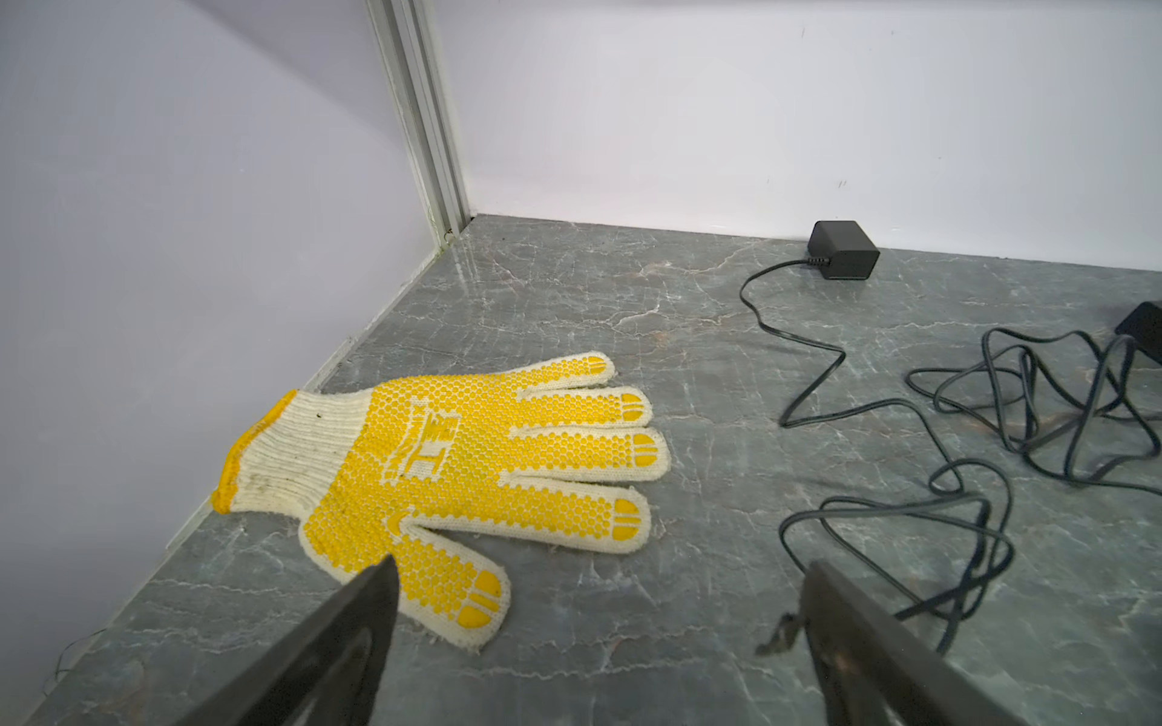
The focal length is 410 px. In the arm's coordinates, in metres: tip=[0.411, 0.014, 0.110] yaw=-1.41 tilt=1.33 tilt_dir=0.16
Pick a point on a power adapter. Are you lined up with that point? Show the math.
Power adapter: pixel (843, 248)
Going straight down, the gripper lands at: (592, 702)
Offset right in the image ≈ 0.205 m
Offset up in the image ≈ 0.258 m
Image right, in the arm's axes = (cos(yaw), sin(yaw)) = (cos(-1.41), sin(-1.41)) = (0.160, -0.987)
Image up, in the arm's axes = (-sin(yaw), cos(yaw)) = (0.987, 0.160)
Move = offset right * image right + offset up * image up = 0.205 * (0.160, -0.987) + 0.258 * (0.987, 0.160) = (0.287, -0.161) m
Goal = tip + move = (0.411, 0.014) + (0.287, -0.161) = (0.698, -0.147) m
Length of the move = sqrt(0.287^2 + (-0.161)^2) = 0.329 m
Lined up (within 0.02 m)? 0.329 >= 0.02, so no
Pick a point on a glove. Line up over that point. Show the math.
Glove: pixel (440, 452)
Going straight down, the gripper lands at: (592, 702)
Offset right in the image ≈ -0.082 m
Offset up in the image ≈ 0.105 m
Image right, in the arm's axes = (cos(yaw), sin(yaw)) = (cos(-1.41), sin(-1.41)) = (0.160, -0.987)
Image up, in the arm's axes = (-sin(yaw), cos(yaw)) = (0.987, 0.160)
Move = offset right * image right + offset up * image up = -0.082 * (0.160, -0.987) + 0.105 * (0.987, 0.160) = (0.091, 0.098) m
Goal = tip + move = (0.411, 0.014) + (0.091, 0.098) = (0.502, 0.112) m
Length of the move = sqrt(0.091^2 + 0.098^2) = 0.134 m
Lined up before the move (within 0.02 m)? 0.134 >= 0.02, so no
